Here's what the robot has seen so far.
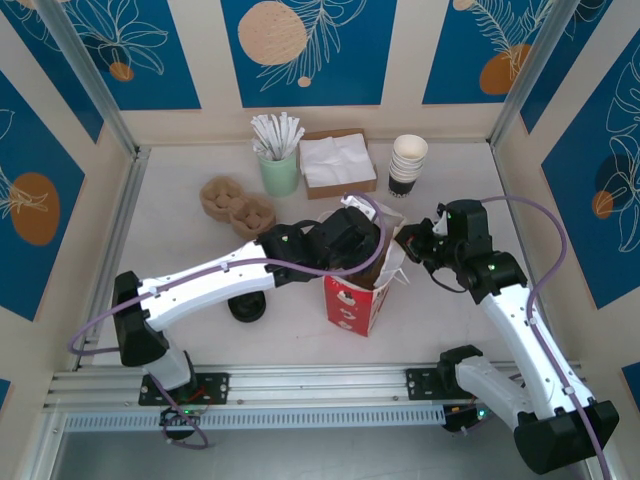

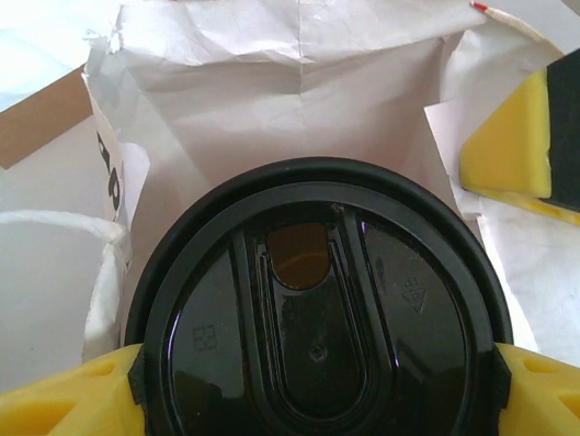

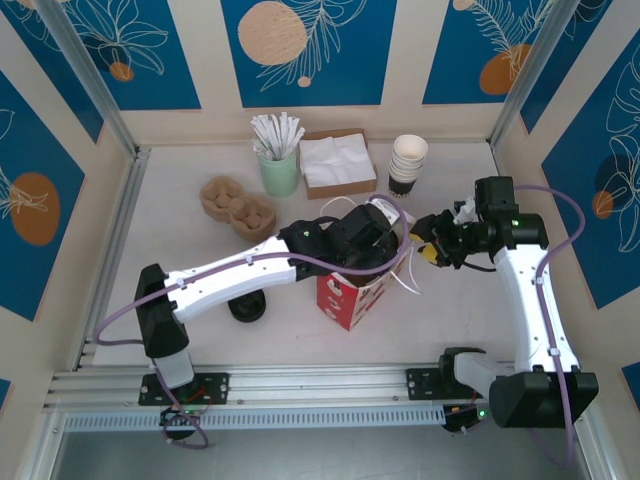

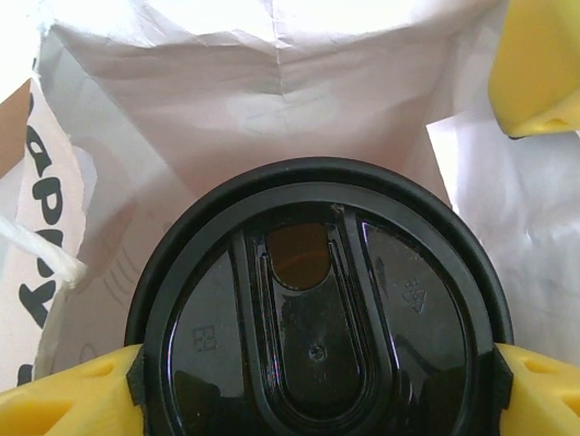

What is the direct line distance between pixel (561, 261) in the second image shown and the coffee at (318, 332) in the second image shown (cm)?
Approximately 6.9 cm
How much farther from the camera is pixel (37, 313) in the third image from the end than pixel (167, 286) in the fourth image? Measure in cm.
25.4 cm
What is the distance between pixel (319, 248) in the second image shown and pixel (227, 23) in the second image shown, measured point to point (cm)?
Approximately 6.7 cm
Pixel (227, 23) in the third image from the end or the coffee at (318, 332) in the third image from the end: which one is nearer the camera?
The coffee at (318, 332) in the third image from the end
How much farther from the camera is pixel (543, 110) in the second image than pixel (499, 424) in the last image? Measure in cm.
2.3 cm
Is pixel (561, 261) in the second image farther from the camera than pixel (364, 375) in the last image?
Yes
